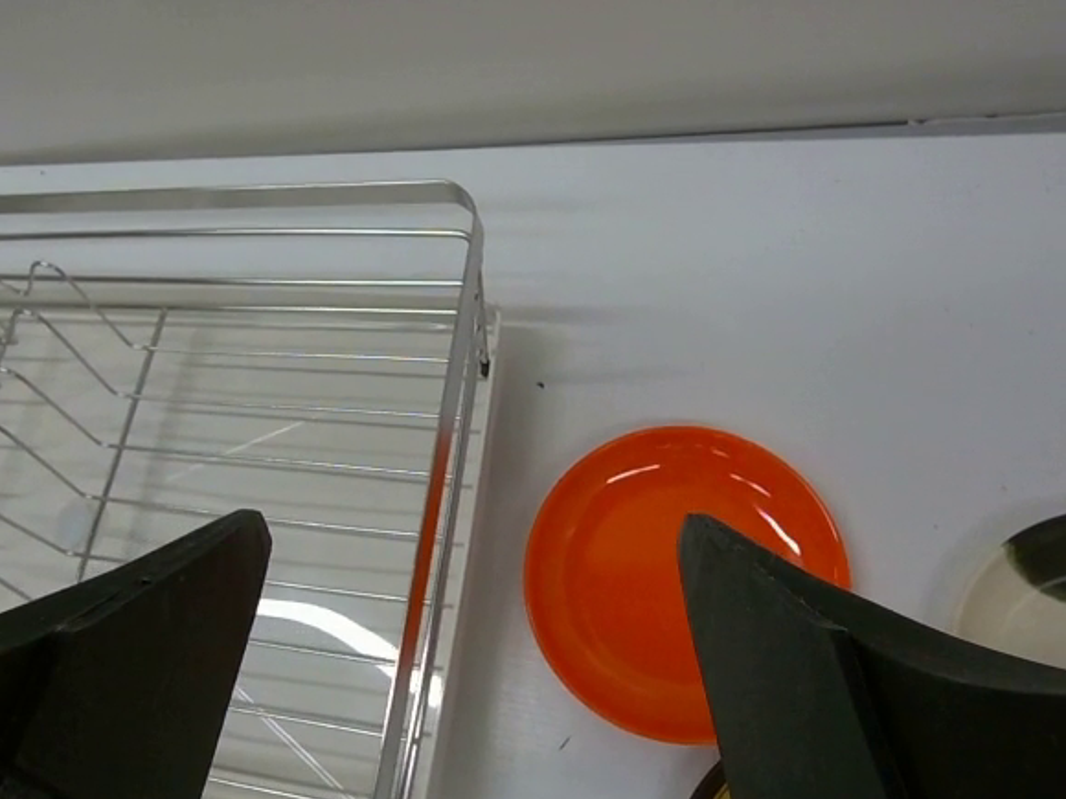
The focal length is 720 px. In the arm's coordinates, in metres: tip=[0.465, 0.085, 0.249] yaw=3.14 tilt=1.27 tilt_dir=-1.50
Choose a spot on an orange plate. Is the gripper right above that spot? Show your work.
Orange plate: at (605, 610)
Spot straight below the gripper: (587, 644)
Offset right in the picture ≈ 0.009 m
Offset up in the picture ≈ 0.016 m
Picture right, in the arm's axes = (cos(yaw), sin(yaw)) = (cos(3.14), sin(3.14)) = (-1.000, 0.002)
Picture up, in the arm's axes = (-sin(yaw), cos(yaw)) = (-0.002, -1.000)
Move = offset right · picture right + offset up · picture up = 0.009 · (-1.000, 0.002) + 0.016 · (-0.002, -1.000) = (-0.009, -0.016) m
New position = tip + move = (0.465, 0.085) + (-0.009, -0.016) = (0.456, 0.069) m
Distance to move = √((-0.009)² + (-0.016)²) = 0.018 m
Lined up (within 0.02 m)? 0.018 < 0.02, so yes
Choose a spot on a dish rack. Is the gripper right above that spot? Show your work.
Dish rack: at (90, 412)
Spot straight below the gripper: (587, 644)
Offset right in the picture ≈ -0.297 m
Offset up in the picture ≈ 0.141 m
Picture right, in the arm's axes = (cos(yaw), sin(yaw)) = (cos(3.14), sin(3.14)) = (-1.000, 0.002)
Picture up, in the arm's axes = (-sin(yaw), cos(yaw)) = (-0.002, -1.000)
Move = offset right · picture right + offset up · picture up = -0.297 · (-1.000, 0.002) + 0.141 · (-0.002, -1.000) = (0.297, -0.142) m
New position = tip + move = (0.465, 0.085) + (0.297, -0.142) = (0.762, -0.057) m
Distance to move = √(0.297² + (-0.142)²) = 0.329 m
Lined up (within 0.02 m)? 0.329 ≥ 0.02, so no
